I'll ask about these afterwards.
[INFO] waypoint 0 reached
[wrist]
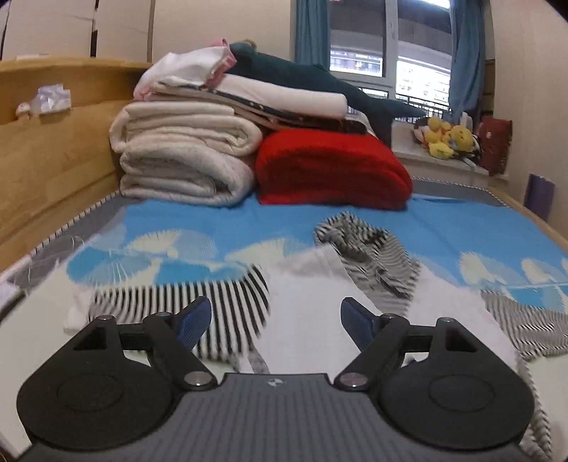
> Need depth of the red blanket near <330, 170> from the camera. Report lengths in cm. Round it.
84
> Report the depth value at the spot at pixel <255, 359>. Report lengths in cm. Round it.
35
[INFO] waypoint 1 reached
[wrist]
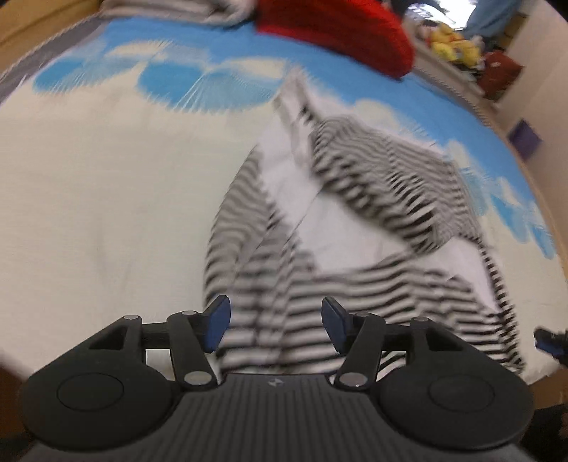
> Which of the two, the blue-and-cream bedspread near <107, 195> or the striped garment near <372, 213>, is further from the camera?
striped garment
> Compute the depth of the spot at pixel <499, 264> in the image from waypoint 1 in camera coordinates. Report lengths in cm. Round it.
38
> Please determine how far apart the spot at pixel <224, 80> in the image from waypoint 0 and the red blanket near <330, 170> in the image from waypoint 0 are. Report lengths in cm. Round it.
53
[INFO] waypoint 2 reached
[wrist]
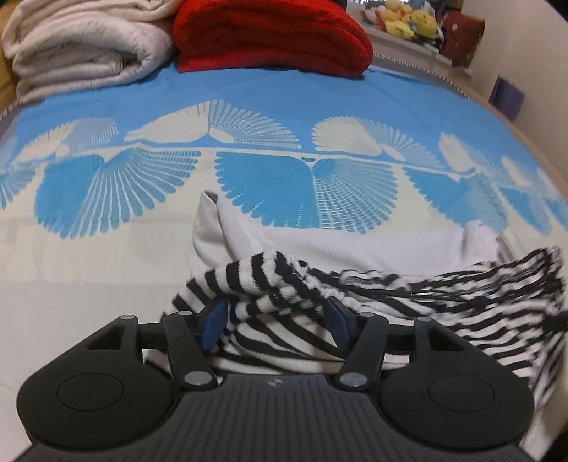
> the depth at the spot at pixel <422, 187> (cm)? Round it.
37
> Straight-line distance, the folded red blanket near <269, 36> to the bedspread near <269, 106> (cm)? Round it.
28
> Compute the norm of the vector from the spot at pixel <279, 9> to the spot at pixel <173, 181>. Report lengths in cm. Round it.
52
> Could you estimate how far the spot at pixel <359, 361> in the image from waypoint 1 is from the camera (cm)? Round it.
7
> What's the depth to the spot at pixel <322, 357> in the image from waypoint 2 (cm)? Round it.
15
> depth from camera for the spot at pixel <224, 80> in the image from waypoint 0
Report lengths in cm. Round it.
86
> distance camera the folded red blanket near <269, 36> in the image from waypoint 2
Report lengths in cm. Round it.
53
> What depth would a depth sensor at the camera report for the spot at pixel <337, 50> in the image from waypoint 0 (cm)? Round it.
176
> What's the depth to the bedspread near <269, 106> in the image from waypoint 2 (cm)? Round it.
46
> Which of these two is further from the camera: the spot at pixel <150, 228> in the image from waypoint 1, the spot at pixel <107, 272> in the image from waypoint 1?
spot at pixel <150, 228> in the image from waypoint 1
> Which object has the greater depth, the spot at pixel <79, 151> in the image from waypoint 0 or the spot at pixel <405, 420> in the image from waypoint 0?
spot at pixel <79, 151> in the image from waypoint 0
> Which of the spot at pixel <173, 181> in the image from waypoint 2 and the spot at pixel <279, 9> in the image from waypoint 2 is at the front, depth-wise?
spot at pixel <173, 181> in the image from waypoint 2
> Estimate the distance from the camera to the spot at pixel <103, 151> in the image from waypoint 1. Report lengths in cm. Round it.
27
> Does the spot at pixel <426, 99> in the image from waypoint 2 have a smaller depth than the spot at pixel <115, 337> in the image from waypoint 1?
No.
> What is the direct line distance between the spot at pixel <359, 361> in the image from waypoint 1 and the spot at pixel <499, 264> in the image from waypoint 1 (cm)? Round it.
52
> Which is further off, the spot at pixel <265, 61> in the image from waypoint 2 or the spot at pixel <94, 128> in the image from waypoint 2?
spot at pixel <265, 61> in the image from waypoint 2
